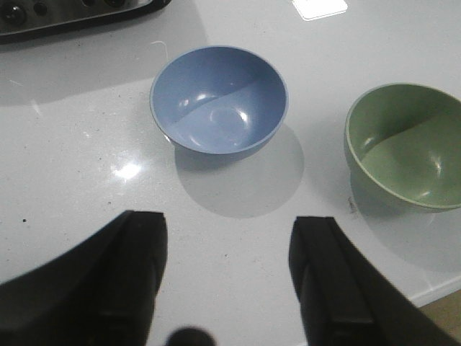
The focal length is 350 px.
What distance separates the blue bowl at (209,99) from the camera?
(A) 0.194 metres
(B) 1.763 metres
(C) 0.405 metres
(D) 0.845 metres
(C) 0.405 metres
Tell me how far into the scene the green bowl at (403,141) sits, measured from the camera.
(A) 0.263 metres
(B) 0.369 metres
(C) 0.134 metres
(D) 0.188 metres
(B) 0.369 metres
